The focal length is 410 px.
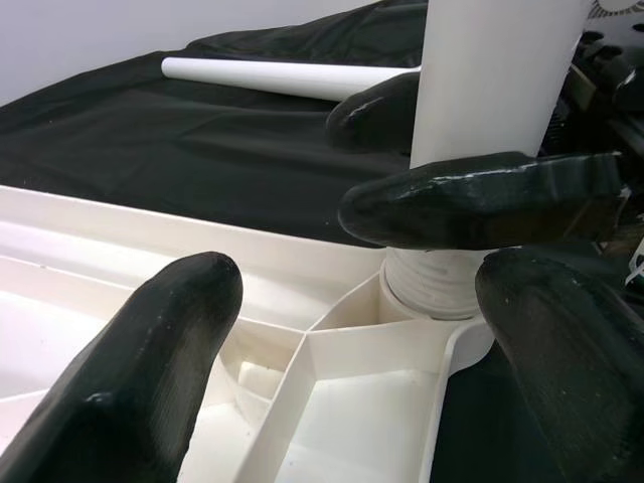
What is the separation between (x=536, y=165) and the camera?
10.1cm

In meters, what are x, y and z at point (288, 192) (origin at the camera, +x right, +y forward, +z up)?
(-0.028, 0.319, 0.037)

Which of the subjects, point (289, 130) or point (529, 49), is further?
point (289, 130)

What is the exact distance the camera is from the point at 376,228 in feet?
0.368

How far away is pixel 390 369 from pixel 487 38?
0.133 meters

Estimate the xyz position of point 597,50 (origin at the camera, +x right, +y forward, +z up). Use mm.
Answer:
(77, 114, 53)

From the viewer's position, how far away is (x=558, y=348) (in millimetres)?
70

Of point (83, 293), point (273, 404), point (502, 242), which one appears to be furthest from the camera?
point (83, 293)

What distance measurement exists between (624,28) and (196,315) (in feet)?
0.454

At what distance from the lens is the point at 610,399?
0.060 meters

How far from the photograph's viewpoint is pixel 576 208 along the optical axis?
0.103m

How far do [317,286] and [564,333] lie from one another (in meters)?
0.157

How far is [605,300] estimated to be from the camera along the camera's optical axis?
0.068 metres

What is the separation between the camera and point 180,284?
78 millimetres

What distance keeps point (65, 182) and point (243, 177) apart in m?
0.167

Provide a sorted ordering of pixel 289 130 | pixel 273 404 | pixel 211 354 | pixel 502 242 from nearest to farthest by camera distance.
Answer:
pixel 211 354 < pixel 502 242 < pixel 273 404 < pixel 289 130

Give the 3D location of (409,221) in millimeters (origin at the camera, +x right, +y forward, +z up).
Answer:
(22, 108, 5)

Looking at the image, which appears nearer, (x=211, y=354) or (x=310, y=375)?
(x=211, y=354)

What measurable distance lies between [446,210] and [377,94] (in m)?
0.074

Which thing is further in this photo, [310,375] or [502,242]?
[310,375]

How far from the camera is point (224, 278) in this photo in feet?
0.295

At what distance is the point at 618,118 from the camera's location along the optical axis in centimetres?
11.1

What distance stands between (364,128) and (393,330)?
0.082 metres
